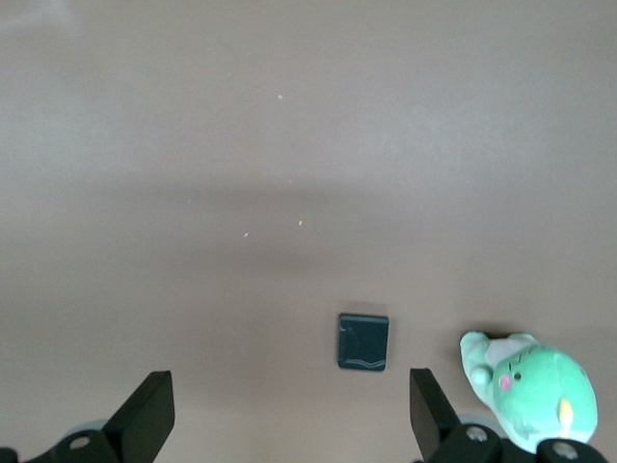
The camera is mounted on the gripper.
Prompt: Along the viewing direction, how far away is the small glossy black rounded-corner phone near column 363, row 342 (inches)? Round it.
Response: Approx. 23 inches

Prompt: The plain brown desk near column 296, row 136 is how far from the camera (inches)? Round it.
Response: Approx. 22 inches

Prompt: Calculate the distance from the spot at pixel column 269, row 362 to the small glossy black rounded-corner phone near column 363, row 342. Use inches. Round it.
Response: Approx. 6 inches

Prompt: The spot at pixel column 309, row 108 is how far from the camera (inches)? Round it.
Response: Approx. 22 inches

